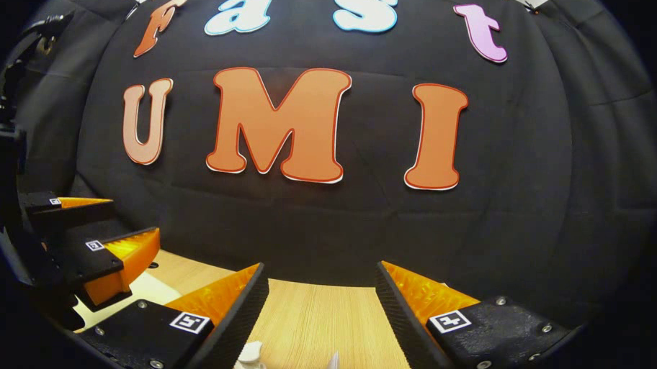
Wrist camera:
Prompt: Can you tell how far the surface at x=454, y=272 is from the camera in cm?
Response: Maybe 60cm.

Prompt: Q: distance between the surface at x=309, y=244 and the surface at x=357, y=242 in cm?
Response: Approximately 12cm.

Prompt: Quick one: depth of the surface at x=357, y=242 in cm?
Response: Its depth is about 58cm.

